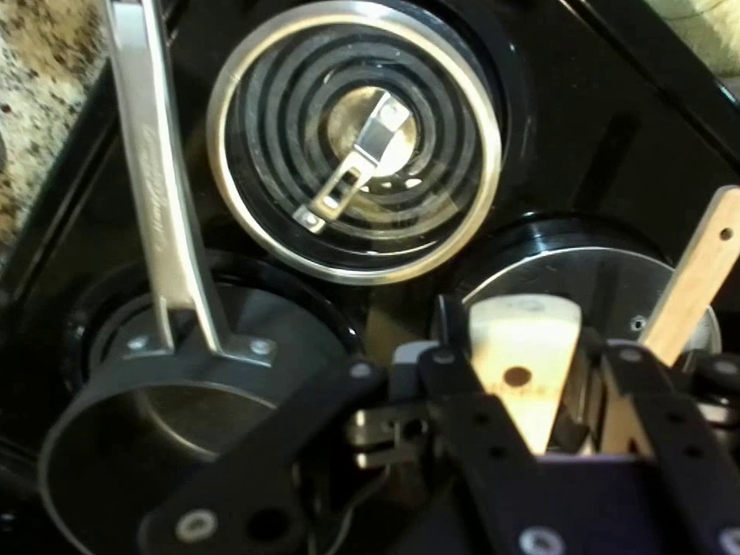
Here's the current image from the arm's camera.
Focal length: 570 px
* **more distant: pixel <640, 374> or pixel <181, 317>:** pixel <181, 317>
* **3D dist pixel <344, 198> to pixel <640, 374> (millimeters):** 219
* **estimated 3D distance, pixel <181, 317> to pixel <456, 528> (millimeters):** 241
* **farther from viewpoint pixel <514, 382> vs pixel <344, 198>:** pixel <344, 198>
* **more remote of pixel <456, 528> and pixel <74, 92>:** pixel <74, 92>
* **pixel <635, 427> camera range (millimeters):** 104
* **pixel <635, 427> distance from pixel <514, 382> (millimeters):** 51
